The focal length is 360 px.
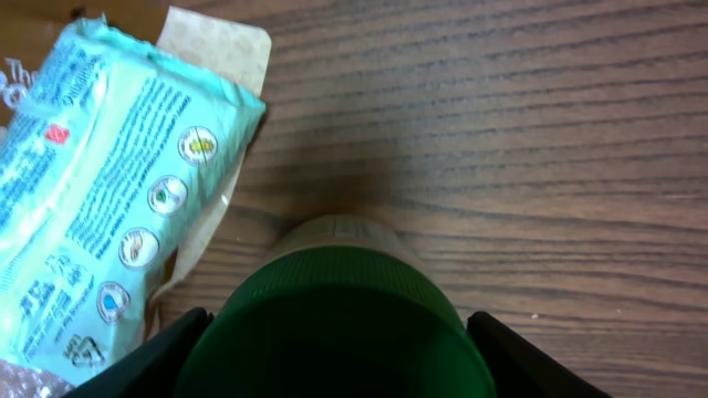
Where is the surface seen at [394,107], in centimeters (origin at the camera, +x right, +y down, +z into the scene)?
(1.8, -3.7, 14.6)

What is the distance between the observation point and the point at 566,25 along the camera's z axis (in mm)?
139

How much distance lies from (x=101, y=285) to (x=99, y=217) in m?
0.022

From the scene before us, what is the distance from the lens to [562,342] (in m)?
0.151

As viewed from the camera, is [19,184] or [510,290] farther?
[510,290]

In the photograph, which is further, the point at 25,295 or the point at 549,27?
the point at 549,27

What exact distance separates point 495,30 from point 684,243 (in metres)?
0.116

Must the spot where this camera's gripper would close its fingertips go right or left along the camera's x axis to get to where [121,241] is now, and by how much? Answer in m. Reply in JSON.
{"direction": "left", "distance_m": 0.074}

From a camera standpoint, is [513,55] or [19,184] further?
[513,55]

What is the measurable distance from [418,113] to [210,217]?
9.7cm

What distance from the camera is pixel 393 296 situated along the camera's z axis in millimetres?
62

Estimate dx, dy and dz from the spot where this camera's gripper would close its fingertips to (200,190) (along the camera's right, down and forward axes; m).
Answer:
(-0.052, -0.037, 0.029)

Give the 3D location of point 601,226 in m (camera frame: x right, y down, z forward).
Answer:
(0.103, 0.012, 0.146)

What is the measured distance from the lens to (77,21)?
5.16 inches

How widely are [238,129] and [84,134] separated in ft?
0.159

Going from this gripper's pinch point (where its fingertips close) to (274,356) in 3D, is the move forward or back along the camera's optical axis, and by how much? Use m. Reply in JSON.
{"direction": "back", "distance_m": 0.033}

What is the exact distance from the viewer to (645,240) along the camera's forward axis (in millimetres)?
145

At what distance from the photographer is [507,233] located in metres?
0.148

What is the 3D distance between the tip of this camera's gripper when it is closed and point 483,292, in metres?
0.080

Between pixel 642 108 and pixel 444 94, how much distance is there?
0.078 metres

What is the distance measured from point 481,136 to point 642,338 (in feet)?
0.357

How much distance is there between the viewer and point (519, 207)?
5.78 inches

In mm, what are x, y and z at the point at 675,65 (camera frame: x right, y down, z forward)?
(126, -51, 138)

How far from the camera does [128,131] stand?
11.8cm

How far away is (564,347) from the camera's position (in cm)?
15.1
